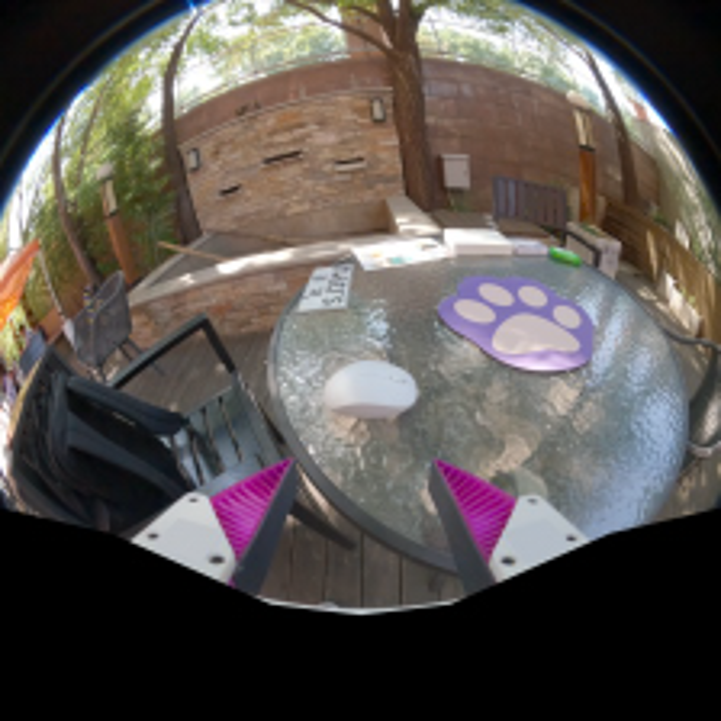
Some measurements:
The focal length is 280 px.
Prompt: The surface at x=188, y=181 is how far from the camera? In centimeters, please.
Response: It's roughly 248.2 centimeters from the lens.

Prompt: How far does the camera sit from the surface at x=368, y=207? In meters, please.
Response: Close to 2.894 meters.

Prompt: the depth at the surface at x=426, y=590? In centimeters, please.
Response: It's 62.2 centimeters away.

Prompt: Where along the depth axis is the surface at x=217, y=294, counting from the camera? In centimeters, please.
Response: The camera is 159.8 centimeters from the surface at x=217, y=294.

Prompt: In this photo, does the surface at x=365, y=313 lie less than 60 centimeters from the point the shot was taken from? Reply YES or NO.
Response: YES.

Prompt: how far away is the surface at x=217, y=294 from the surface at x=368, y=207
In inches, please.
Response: Straight line: 82.9 inches.

